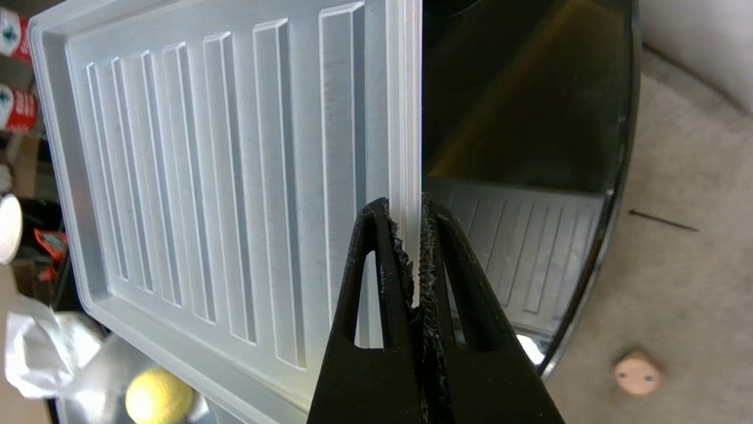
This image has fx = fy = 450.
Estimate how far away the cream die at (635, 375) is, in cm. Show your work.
Actual span: about 5.6 cm
Edge pixels: (622, 388), (653, 358)
Span in pixels = sqrt((653 - 622)^2 + (388 - 358)^2) = 43 px
Distance from the camera = focal length * actual span / span in pixels = 450 * 5.6 / 43 = 58.6 cm
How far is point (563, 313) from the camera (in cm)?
29.1
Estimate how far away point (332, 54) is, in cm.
16.5
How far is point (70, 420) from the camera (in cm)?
54.0
